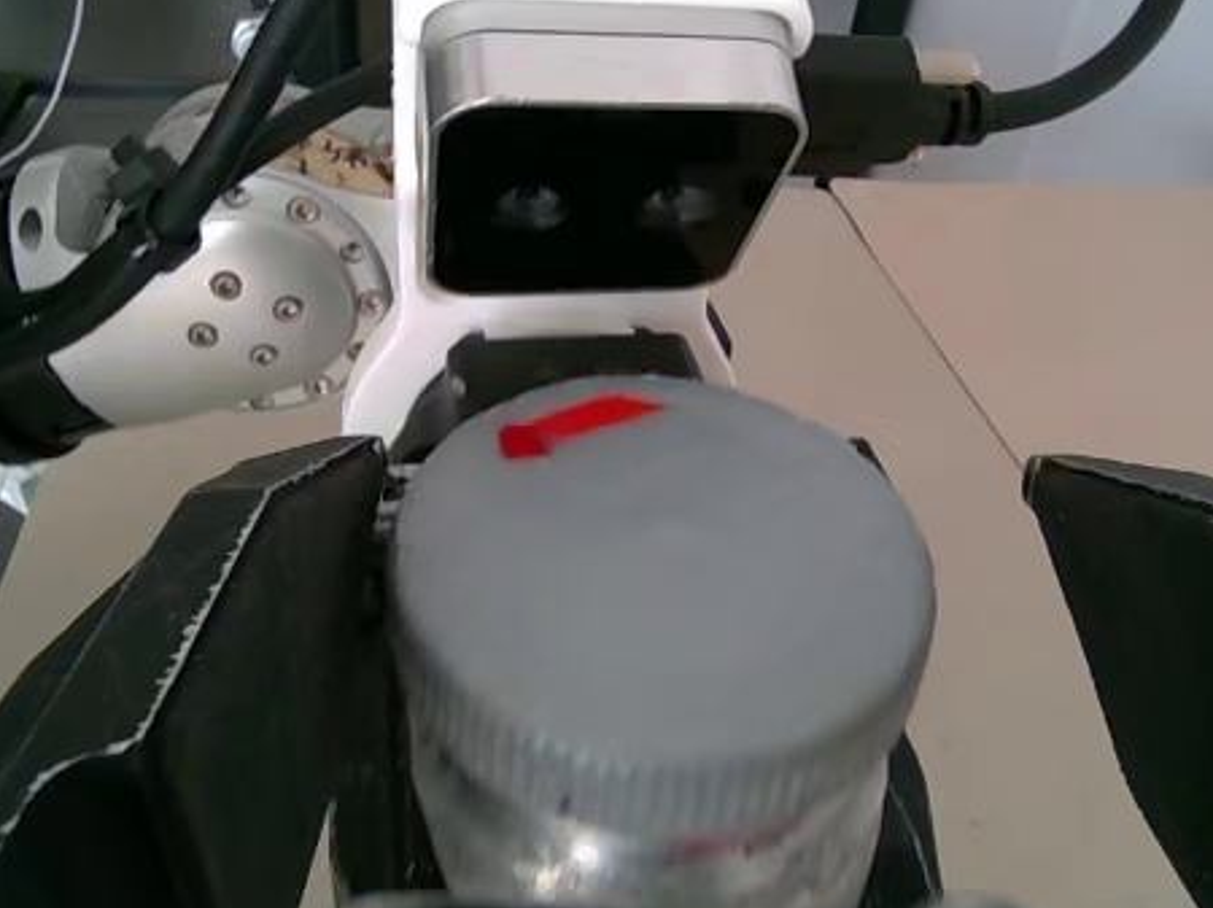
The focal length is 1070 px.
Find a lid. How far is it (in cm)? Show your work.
Location: (656, 564)
Opposite edges: (400, 606), (934, 606)
Size in pixels = 934 - 400 = 534 px
True size ≈ 4.3 cm
Depth = focal length × true size / size in pixels = 1070 × 4.3 / 534 = 8.6 cm
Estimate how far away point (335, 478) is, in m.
0.085
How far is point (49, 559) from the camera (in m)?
0.367
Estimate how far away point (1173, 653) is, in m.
0.079
